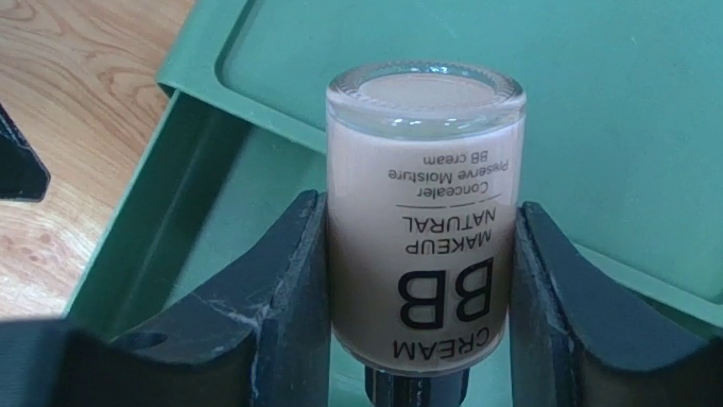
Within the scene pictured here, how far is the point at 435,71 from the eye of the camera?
13.0 cm

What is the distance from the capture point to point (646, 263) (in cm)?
19.5

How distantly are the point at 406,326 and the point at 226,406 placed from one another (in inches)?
2.33

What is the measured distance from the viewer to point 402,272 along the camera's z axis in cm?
11.9

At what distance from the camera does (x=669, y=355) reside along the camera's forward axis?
67 mm

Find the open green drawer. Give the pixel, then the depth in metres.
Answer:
[213, 209], 0.252 metres

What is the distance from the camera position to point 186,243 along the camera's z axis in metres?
0.25

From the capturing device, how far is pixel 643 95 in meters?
0.20

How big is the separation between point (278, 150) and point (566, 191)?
108 mm

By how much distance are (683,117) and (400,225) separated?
129 millimetres

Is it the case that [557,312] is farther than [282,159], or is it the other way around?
[282,159]

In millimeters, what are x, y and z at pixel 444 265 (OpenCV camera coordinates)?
(14, 10, 117)

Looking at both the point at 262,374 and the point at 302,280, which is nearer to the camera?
the point at 262,374

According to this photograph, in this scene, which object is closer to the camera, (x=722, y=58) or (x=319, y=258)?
(x=319, y=258)

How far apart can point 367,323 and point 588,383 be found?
0.06 metres

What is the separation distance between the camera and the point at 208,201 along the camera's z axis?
0.824 ft

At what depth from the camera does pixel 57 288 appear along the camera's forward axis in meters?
0.39

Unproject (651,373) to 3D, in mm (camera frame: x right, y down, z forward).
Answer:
(21, 12, 50)
